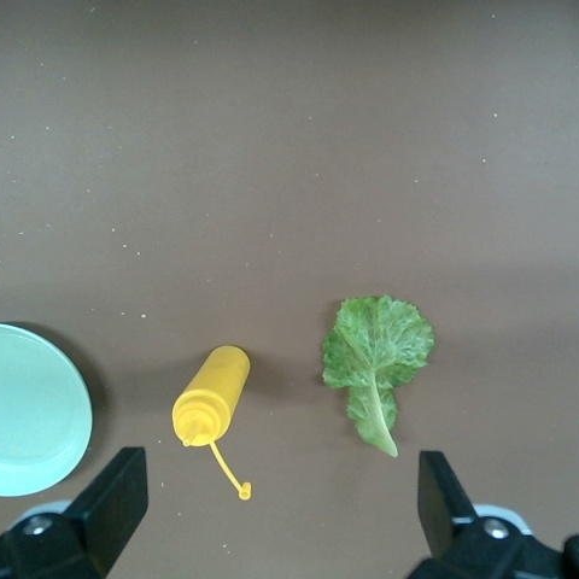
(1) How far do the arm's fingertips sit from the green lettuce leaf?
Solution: 13.4 in.
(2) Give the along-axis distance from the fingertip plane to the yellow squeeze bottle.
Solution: 7.8 in.
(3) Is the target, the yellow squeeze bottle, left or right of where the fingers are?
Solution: Left.
